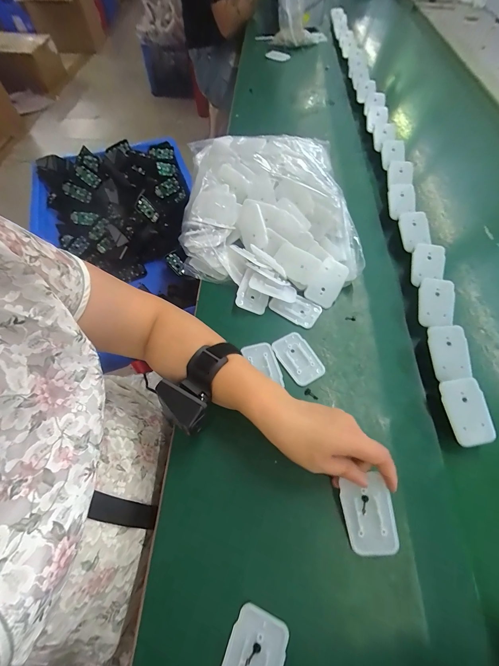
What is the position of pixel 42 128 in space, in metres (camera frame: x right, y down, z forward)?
(-1.311, -1.294, 1.763)

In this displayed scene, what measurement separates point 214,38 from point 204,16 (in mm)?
82

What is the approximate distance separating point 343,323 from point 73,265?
324 millimetres

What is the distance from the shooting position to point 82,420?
234mm

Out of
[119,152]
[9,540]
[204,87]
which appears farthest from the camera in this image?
[204,87]

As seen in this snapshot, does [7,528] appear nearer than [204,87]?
Yes

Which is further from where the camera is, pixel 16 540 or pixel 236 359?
pixel 236 359

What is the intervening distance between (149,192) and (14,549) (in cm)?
71.9

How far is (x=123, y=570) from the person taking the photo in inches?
11.62

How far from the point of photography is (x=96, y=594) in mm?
275

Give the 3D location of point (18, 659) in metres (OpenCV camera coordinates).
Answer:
(-0.145, 0.205, 0.174)

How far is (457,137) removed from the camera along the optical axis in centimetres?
72.8

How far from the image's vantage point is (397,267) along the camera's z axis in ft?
1.455

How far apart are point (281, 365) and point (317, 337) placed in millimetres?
65

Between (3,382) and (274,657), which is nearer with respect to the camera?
(3,382)

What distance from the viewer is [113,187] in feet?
2.303

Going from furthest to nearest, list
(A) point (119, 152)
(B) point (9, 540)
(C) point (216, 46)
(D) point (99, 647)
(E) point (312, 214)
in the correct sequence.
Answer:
1. (C) point (216, 46)
2. (A) point (119, 152)
3. (E) point (312, 214)
4. (D) point (99, 647)
5. (B) point (9, 540)

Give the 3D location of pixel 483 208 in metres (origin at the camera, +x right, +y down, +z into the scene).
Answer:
(0.624, -0.332, 0.741)

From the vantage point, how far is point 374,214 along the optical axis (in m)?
0.516

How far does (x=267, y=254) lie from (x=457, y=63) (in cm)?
74.1

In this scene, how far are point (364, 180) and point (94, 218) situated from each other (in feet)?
2.085

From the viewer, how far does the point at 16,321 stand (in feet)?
0.642

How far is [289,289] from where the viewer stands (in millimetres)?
407
